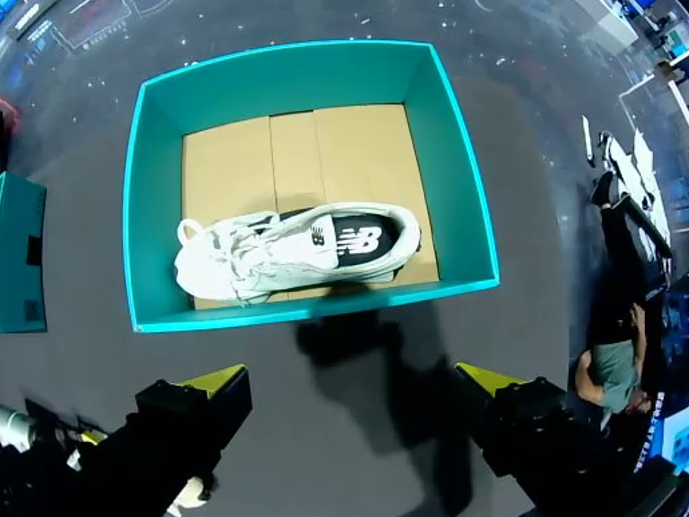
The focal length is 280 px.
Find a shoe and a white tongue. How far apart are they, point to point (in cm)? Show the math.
Shoe: at (248, 257), depth ≈ 27.7 cm
White tongue: at (311, 247), depth ≈ 27.1 cm
Offset in the image plane ≈ 6.7 cm
Depth offset = 27.7 − 27.1 = 0.6 cm
Straight-line distance = √(offset in the image plane² + depth offset²) = √(6.7² + 0.6²) = 6.7 cm
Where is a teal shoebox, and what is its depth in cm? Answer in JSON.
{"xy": [284, 79], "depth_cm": 30.1}
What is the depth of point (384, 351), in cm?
37.8
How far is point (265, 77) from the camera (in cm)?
28.8
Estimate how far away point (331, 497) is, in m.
0.354
